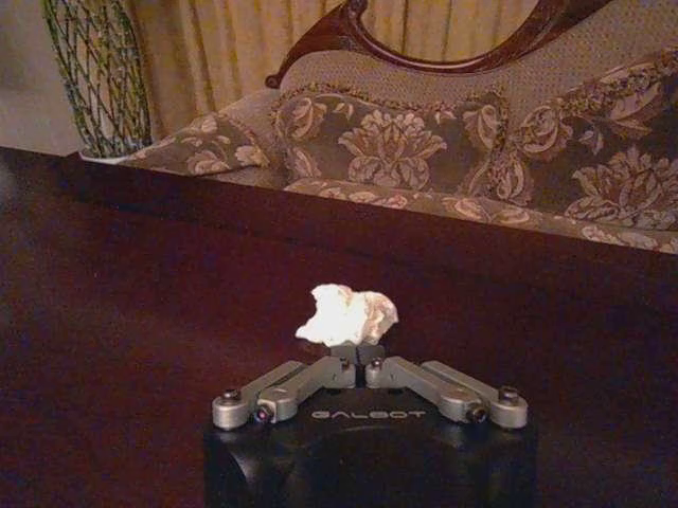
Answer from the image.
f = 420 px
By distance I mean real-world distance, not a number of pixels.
Q1. How far is pixel 257,61 from pixel 531,19? A rough figure will do.
A1. About 134 centimeters

Q2. what is distance of pixel 257,61 to the camera
A rough figure will do.
A2. About 209 centimeters

Q3. Can you estimate how far pixel 598,223 is from pixel 121,352? A rough figure will do.
A3. About 118 centimeters

Q4. Camera distance of pixel 326,92? A rough figure will do.
A4. About 127 centimeters

Q5. Let me know the depth of pixel 531,19. A rough figure will do.
A5. About 122 centimeters

Q6. Which has the lower depth value, pixel 536,64 or pixel 121,352?
A6. Pixel 121,352

Q7. Identify the one closer to the camera: pixel 412,309 or pixel 598,223.
A7. Pixel 412,309

